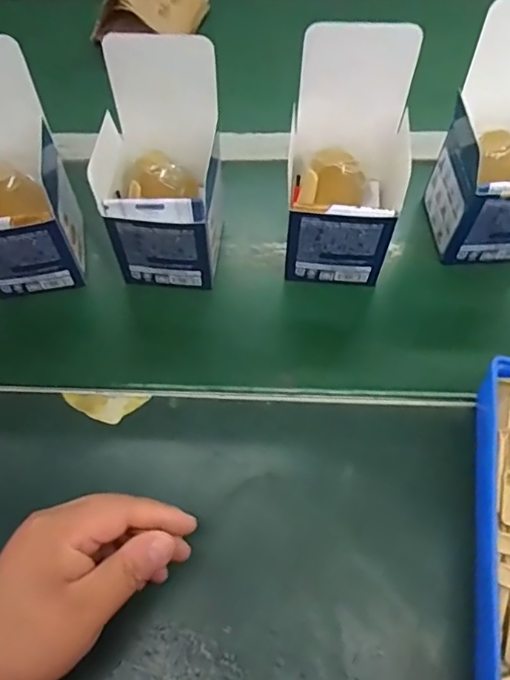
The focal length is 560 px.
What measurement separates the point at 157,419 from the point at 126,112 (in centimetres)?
24.1

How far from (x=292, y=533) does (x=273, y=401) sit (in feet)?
0.318

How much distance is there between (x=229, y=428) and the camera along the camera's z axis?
0.430 meters

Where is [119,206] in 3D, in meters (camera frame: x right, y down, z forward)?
(-0.105, -0.104, 0.419)

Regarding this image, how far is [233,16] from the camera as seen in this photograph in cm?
69.1

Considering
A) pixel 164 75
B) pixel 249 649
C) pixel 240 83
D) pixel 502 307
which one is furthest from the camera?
pixel 240 83

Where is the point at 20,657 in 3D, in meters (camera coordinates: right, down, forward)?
(-0.120, 0.162, 0.282)

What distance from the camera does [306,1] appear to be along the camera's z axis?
707 mm

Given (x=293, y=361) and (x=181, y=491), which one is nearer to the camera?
(x=181, y=491)

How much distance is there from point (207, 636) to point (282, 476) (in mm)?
116

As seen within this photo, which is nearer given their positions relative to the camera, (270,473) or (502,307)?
(270,473)

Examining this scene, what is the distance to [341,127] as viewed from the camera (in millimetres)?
445

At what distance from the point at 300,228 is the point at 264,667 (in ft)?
1.006

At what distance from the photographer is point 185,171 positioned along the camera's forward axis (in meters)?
0.442

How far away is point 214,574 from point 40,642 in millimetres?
129

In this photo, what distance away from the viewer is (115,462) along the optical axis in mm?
423

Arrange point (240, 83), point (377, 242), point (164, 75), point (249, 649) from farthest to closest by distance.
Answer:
point (240, 83), point (377, 242), point (164, 75), point (249, 649)

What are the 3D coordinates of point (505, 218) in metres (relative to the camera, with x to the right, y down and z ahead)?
(0.196, -0.096, 0.450)

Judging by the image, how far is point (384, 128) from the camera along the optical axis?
0.442m

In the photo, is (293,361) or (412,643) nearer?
(412,643)

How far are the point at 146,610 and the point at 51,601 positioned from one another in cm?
9.3

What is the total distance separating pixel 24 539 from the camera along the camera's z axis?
11.85 inches

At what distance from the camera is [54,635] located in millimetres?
289
